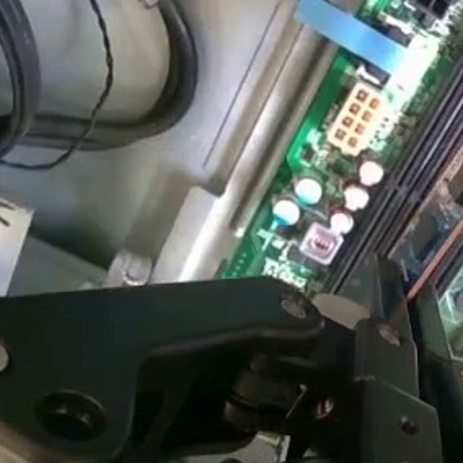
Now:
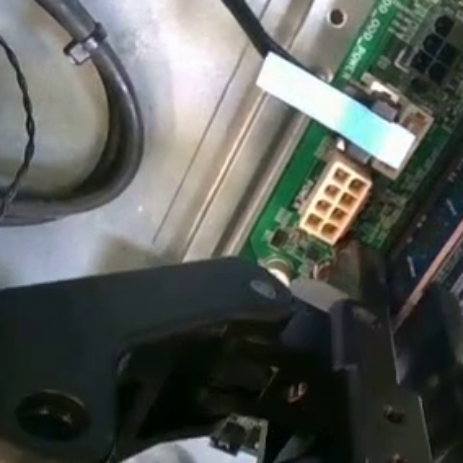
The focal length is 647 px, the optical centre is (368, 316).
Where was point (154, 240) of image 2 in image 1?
[204, 165]
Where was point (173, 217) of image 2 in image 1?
[221, 143]
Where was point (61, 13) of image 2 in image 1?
out of view
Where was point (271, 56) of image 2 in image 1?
out of view
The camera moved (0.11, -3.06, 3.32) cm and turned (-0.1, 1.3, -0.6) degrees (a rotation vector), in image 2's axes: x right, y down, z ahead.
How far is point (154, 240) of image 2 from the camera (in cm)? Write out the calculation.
Same point in image 1: (204, 165)
Lens distortion: small
Without the rotation = (204, 165) rotated by (0.1, -1.3, 0.6) degrees = (190, 161)
Shift in y = 161 - 240 = -79 px
Pixels from centre = 161 - 316 = -155 px
Depth = (focal length * move down - pixels from centre * move ahead) / shift = (647 * (-3.06) - (-155) * 3.32) / (-79) = (-1979.82 - (-514.6)) / (-79) = -1465.22 / (-79) = 18.5 cm
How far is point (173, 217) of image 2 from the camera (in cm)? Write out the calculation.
Same point in image 1: (221, 143)
Lens distortion: small
Without the rotation = (221, 143) rotated by (0.1, -1.3, 0.6) degrees = (207, 139)
Shift in y = 139 - 217 = -78 px
Pixels from centre = 139 - 316 = -177 px
Depth = (focal length * move down - pixels from centre * move ahead) / shift = (647 * (-3.06) - (-177) * 3.32) / (-78) = (-1979.82 - (-587.64)) / (-78) = -1392.18 / (-78) = 17.8 cm
